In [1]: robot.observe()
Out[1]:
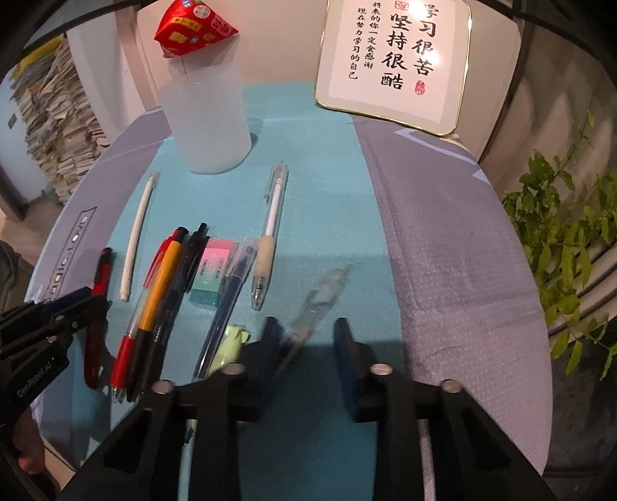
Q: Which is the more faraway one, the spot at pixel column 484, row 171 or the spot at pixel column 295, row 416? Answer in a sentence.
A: Of the spot at pixel column 484, row 171 and the spot at pixel column 295, row 416, the one sitting further away is the spot at pixel column 484, row 171.
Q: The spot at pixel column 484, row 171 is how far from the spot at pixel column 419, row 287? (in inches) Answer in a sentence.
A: The estimated distance from the spot at pixel column 484, row 171 to the spot at pixel column 419, row 287 is 34.4 inches.
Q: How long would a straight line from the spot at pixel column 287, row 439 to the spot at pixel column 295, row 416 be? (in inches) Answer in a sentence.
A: The spot at pixel column 295, row 416 lies at a distance from the spot at pixel column 287, row 439 of about 0.6 inches.
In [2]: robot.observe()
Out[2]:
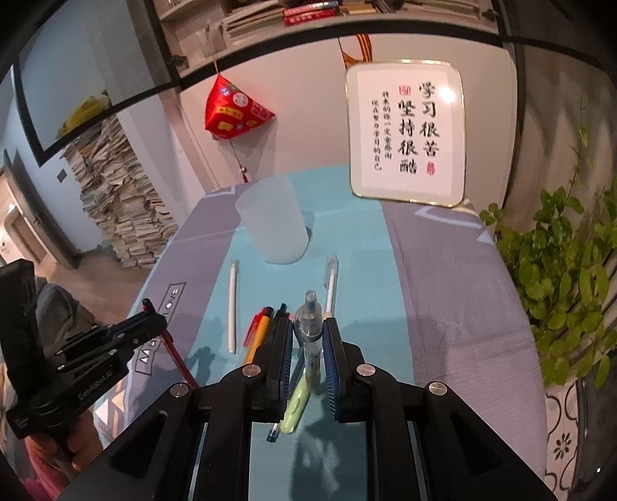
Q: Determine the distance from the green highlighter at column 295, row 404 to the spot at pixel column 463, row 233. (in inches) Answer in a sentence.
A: The straight-line distance between the green highlighter at column 295, row 404 and the spot at pixel column 463, row 233 is 11.6 inches.
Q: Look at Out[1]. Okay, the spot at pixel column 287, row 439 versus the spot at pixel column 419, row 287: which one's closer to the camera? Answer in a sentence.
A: Looking at the spot at pixel column 287, row 439 and the spot at pixel column 419, row 287, what sits nearer the lens is the spot at pixel column 287, row 439.
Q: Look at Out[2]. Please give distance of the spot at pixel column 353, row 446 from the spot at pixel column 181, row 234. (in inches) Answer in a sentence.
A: The distance from the spot at pixel column 353, row 446 to the spot at pixel column 181, row 234 is 18.9 inches.
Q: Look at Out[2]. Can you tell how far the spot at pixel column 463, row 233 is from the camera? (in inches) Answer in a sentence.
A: Seen from the camera, the spot at pixel column 463, row 233 lies at a depth of 10.9 inches.
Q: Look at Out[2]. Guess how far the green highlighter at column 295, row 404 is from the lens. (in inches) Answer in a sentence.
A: The camera is separated from the green highlighter at column 295, row 404 by 7.2 inches.
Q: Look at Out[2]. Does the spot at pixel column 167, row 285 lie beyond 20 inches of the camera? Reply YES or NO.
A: NO.
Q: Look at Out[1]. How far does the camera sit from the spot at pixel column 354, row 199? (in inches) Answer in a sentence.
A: The estimated depth of the spot at pixel column 354, row 199 from the camera is 7.1 inches.
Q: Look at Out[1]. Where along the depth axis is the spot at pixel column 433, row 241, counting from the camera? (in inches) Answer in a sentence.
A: Relative to the camera, the spot at pixel column 433, row 241 sits at a depth of 6.3 inches.
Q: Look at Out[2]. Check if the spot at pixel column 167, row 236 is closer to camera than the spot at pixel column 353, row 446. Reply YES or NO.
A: NO.
